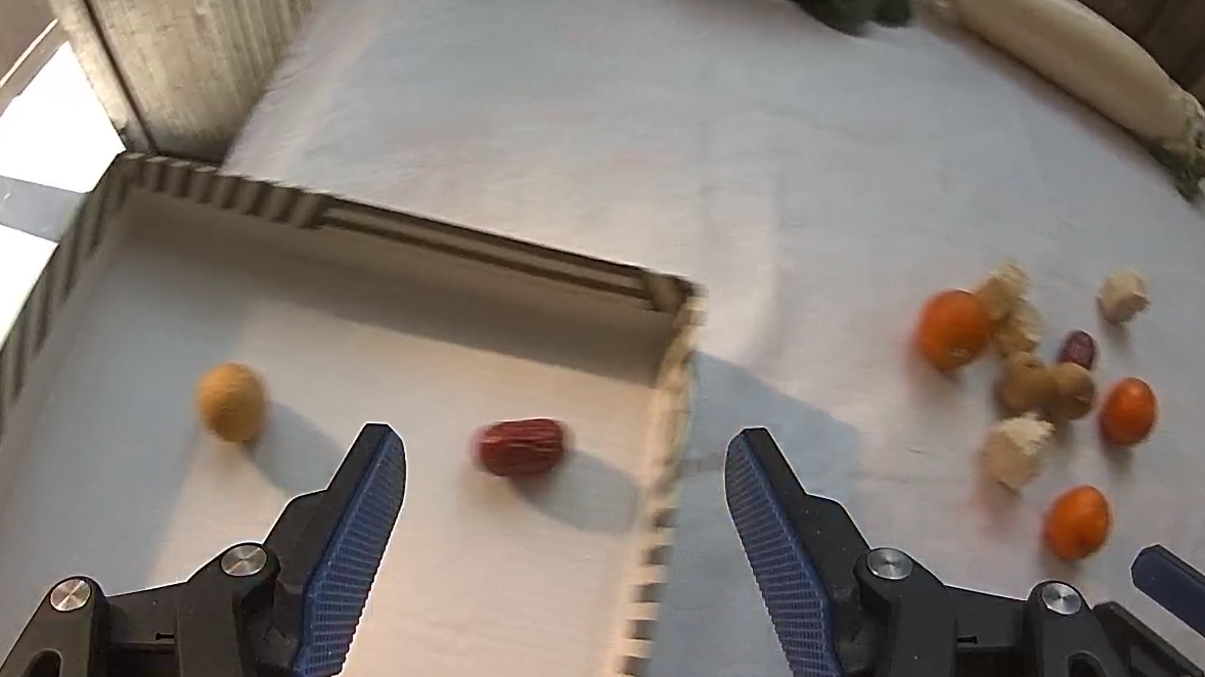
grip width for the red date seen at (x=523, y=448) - 0.027 metres
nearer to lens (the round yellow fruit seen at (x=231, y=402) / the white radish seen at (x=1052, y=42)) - the round yellow fruit
